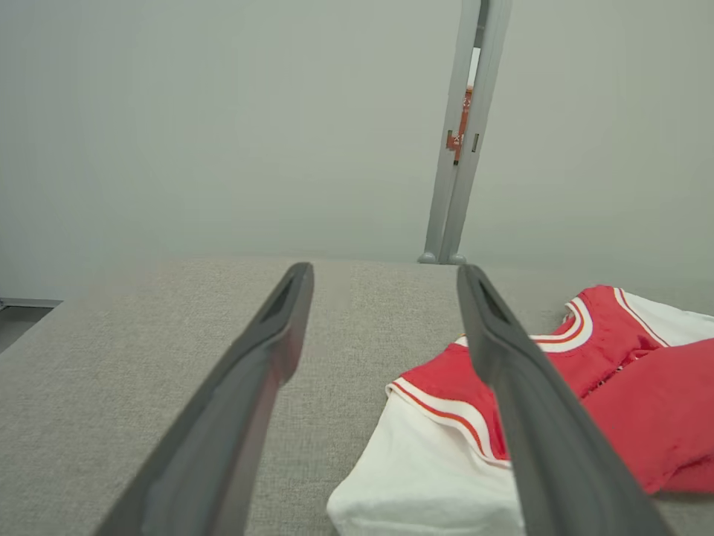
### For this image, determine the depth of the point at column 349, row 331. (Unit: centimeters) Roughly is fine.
34 centimeters.

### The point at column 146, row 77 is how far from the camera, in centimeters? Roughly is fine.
It's roughly 62 centimeters from the lens.

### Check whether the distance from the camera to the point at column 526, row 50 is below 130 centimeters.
Yes.

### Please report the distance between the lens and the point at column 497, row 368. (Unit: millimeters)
78 millimeters.

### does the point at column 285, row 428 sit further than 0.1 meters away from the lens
Yes.

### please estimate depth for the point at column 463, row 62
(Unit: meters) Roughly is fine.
0.62 meters.

